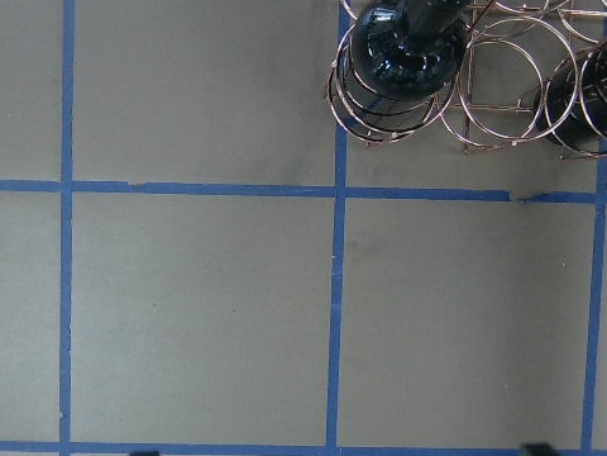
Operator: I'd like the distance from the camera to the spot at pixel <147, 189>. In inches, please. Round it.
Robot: 21
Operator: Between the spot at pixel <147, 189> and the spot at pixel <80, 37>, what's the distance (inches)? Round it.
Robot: 6
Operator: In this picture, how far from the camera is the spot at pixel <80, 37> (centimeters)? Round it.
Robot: 52
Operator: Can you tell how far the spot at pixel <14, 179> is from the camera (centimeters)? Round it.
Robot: 52
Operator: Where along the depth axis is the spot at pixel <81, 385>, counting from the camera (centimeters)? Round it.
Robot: 53
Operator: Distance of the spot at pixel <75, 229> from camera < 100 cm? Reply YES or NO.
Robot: YES.
